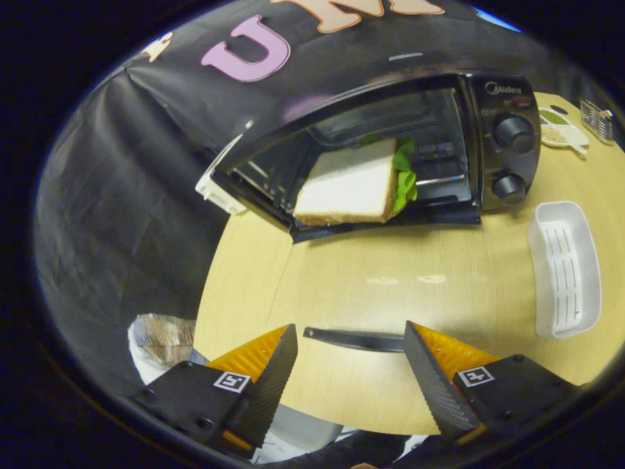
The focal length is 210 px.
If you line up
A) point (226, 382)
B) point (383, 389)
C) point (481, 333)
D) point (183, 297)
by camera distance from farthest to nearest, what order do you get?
point (183, 297)
point (383, 389)
point (481, 333)
point (226, 382)

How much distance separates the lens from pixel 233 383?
0.061m

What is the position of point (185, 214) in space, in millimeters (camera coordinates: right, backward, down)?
(-492, -716, -90)

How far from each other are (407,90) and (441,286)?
0.735 ft

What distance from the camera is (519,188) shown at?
12.2 cm

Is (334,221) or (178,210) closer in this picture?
(334,221)

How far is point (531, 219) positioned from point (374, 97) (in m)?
0.215

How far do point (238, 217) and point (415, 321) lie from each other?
1.704ft

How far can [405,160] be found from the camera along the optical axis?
0.189 meters

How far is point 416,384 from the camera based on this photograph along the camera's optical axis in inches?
6.28

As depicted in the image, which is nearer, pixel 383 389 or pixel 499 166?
pixel 499 166

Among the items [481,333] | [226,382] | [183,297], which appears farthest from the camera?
[183,297]

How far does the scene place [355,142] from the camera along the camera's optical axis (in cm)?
38.7

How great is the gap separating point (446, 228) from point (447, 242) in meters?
0.021

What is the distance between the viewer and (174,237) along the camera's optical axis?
678 millimetres

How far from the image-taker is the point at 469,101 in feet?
0.296

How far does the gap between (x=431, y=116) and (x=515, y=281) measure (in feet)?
1.087

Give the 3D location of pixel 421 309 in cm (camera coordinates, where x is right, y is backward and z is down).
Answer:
(12.0, -20.4, 9.7)

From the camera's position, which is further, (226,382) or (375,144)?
(375,144)

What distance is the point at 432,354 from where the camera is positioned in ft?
0.259

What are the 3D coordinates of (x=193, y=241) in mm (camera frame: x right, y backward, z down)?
(-462, -728, 24)

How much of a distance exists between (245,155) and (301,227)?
5.97 inches

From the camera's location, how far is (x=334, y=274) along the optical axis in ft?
0.975
